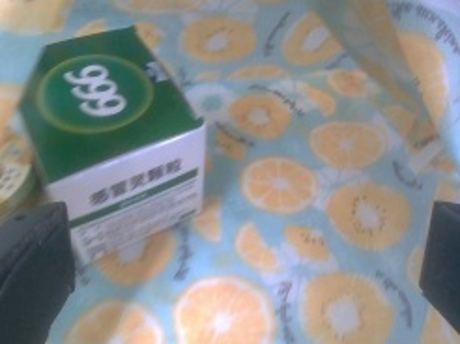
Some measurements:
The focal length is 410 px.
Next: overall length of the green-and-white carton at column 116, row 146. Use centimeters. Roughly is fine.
roughly 11 centimetres
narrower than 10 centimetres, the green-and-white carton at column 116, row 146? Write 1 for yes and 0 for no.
1
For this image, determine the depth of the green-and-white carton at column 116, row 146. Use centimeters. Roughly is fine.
roughly 18 centimetres
